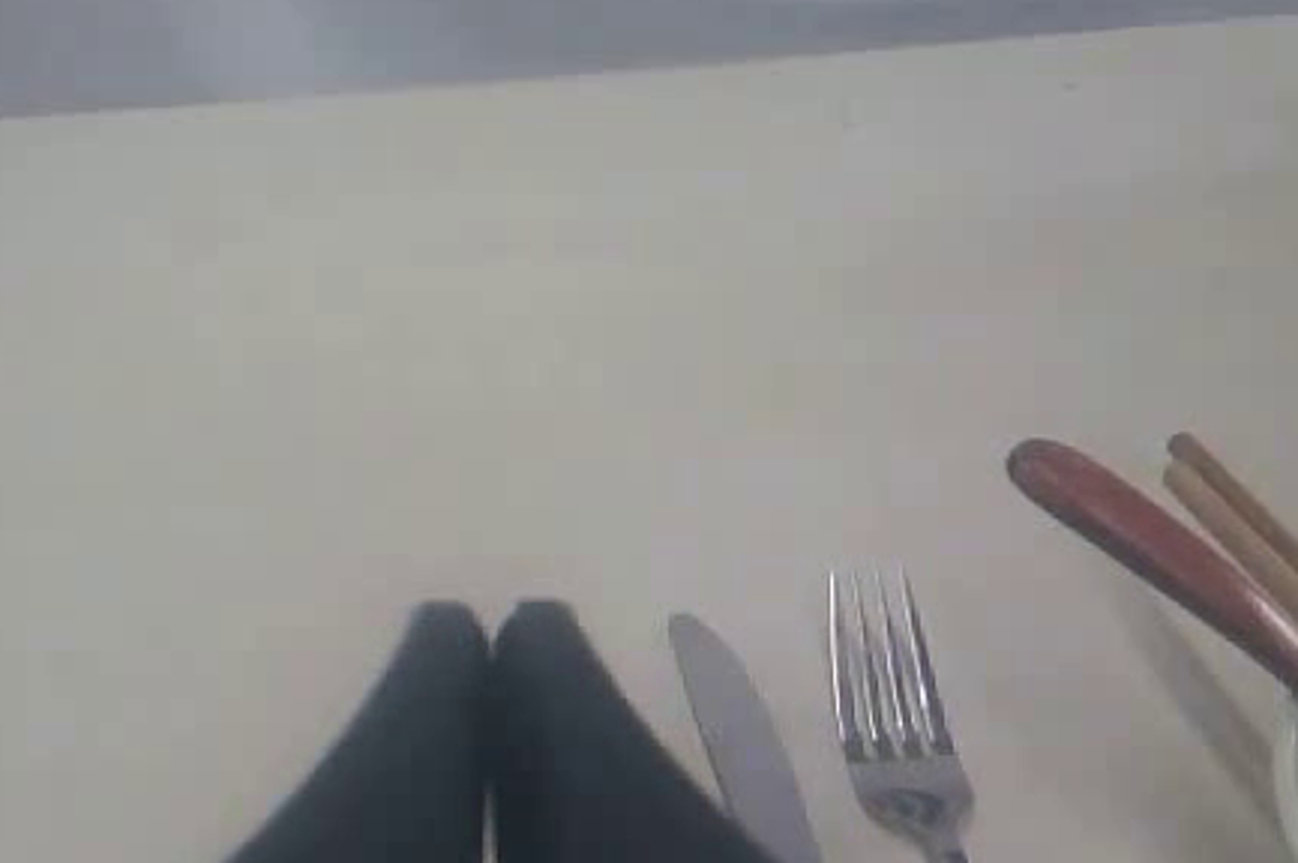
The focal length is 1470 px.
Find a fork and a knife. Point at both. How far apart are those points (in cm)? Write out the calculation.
Fork: pixel (903, 762), depth ≈ 34.2 cm
Knife: pixel (729, 711), depth ≈ 36.0 cm
Offset across the image ≈ 3.8 cm
Depth offset = 36.0 - 34.2 = 1.8 cm
Straight-line distance = √(offset across the image² + depth offset²) = √(3.8² + 1.8²) = 4.2 cm
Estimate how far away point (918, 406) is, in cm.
46.6
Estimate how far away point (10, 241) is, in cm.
58.9
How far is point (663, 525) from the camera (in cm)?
42.2
